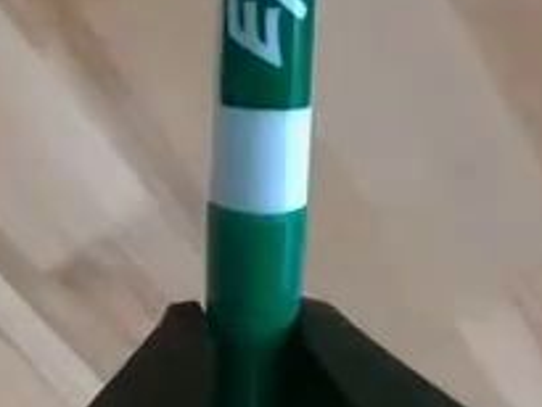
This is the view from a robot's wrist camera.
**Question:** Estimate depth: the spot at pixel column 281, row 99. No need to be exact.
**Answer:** 4 in

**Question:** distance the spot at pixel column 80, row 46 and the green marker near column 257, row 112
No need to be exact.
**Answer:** 5 in

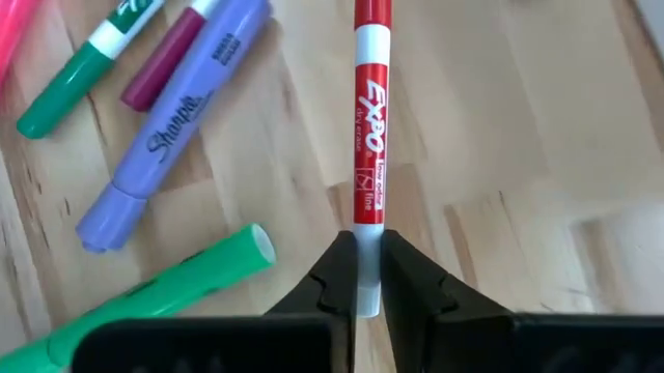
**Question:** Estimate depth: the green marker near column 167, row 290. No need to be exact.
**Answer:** 5 in

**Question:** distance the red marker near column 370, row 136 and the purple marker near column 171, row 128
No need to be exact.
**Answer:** 3 in

